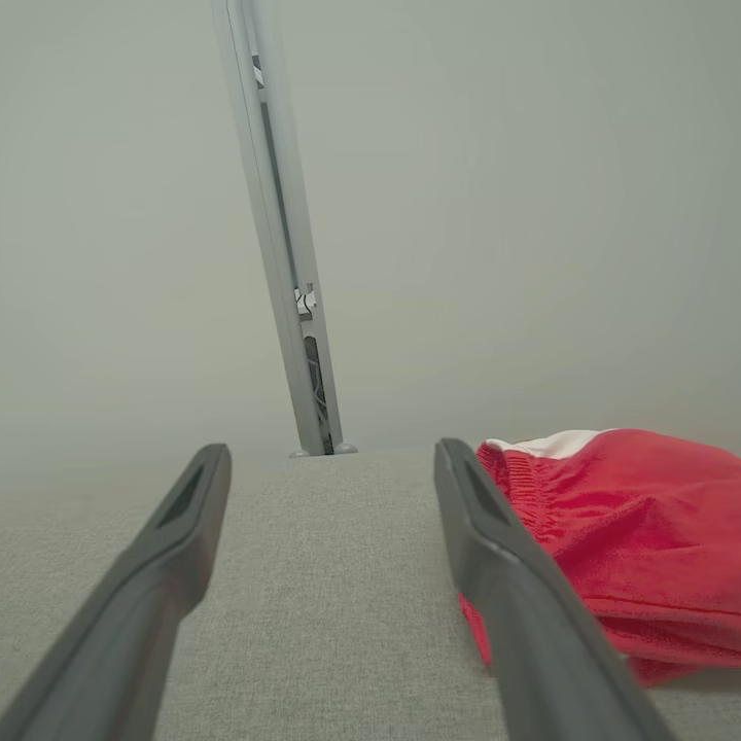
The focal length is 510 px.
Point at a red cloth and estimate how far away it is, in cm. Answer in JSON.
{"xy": [731, 574], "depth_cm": 21.0}
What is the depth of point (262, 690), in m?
0.254
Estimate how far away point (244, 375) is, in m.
0.771
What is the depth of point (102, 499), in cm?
49.0
